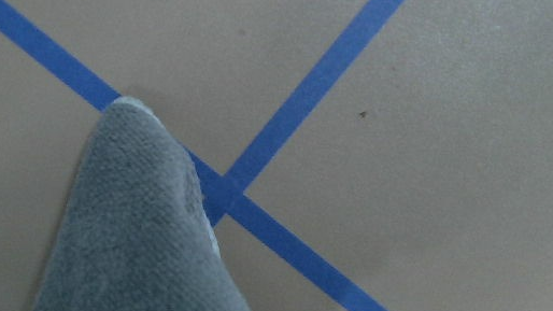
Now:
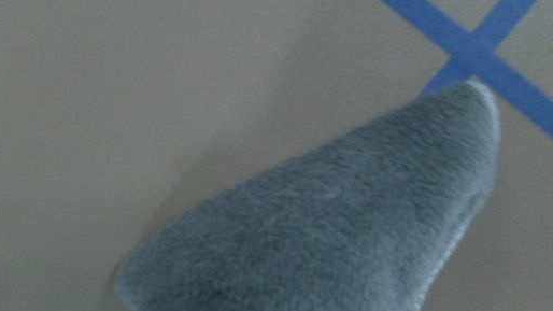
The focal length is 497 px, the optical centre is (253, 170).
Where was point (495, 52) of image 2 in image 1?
[244, 193]
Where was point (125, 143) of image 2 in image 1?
out of view
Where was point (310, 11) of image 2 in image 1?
[76, 153]
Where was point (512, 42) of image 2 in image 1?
[259, 185]
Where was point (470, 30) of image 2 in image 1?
[222, 173]
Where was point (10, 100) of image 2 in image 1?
out of view
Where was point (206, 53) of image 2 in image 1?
out of view
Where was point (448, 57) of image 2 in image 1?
[203, 197]
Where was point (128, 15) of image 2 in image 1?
out of view
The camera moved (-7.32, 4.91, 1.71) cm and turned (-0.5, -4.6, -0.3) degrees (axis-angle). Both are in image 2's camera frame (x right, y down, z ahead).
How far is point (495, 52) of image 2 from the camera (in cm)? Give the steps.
Match in image 1: (244, 193)
Lens distortion: small
Corrected for the turn = (244, 193) rotated by (0.5, 4.6, 0.3) degrees = (284, 189)
Parallax in x = 284 - 495 = -211 px
Pixels from centre = 284 - 253 = 31 px
Depth = (focal length * move right - pixels from centre * move ahead) / parallax = (497 * (-7.32) - 31 * 1.71) / (-211) = (-3638.04 - 53.01) / (-211) = -3691.05 / (-211) = 17.5 cm
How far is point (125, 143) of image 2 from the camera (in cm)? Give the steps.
Match in image 1: out of view, so can't triangulate
Depth ≈ 19.2 cm
